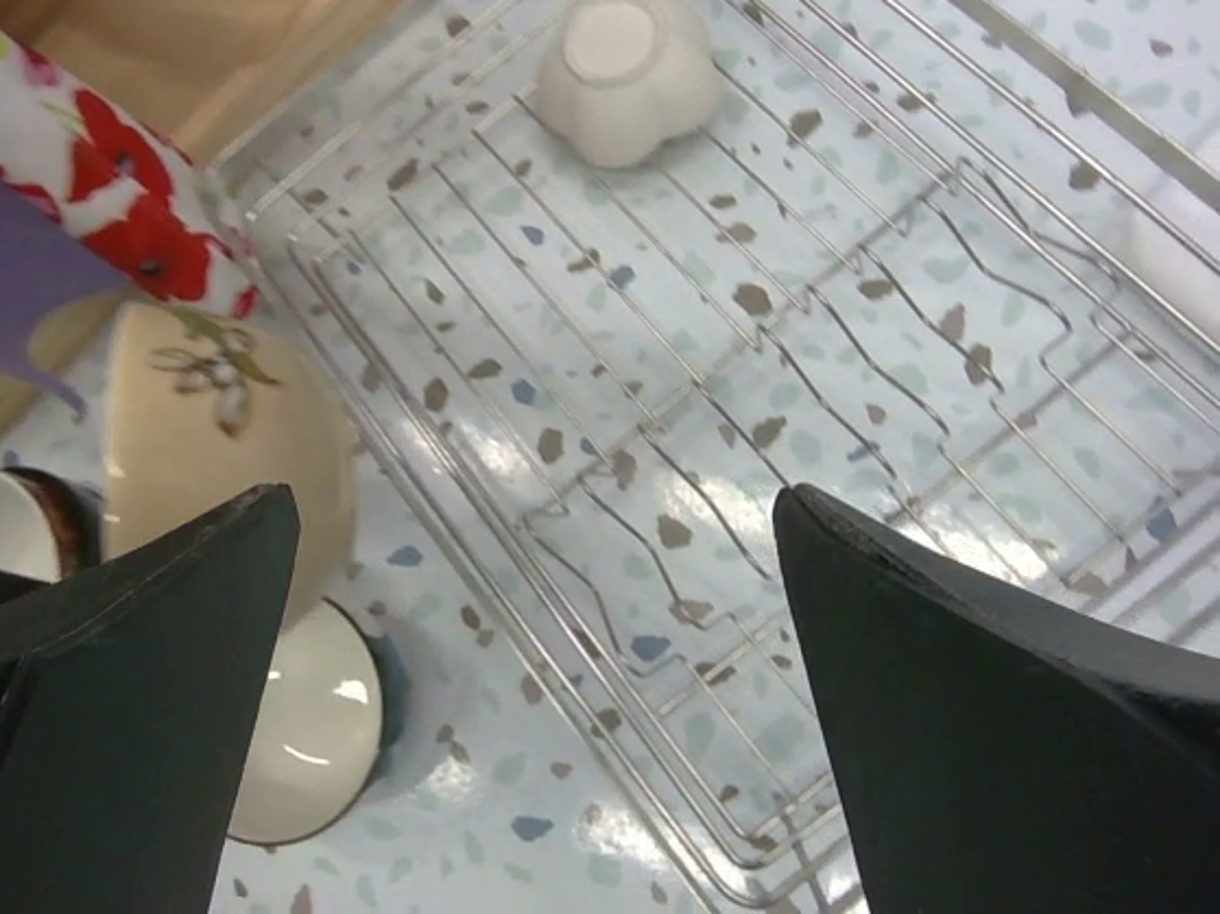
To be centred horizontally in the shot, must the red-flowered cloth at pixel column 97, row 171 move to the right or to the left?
right
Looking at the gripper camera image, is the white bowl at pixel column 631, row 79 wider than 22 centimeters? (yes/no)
no
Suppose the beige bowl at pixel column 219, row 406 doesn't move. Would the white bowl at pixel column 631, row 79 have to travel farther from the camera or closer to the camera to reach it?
closer
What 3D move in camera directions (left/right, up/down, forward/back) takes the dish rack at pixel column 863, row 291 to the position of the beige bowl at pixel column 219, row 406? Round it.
25 centimeters left; 6 centimeters down; 20 centimeters back
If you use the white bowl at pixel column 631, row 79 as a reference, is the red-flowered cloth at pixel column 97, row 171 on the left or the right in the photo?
left
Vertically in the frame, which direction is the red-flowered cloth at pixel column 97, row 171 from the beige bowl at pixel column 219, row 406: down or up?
up
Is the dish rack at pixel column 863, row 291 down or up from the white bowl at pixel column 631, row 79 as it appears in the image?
down
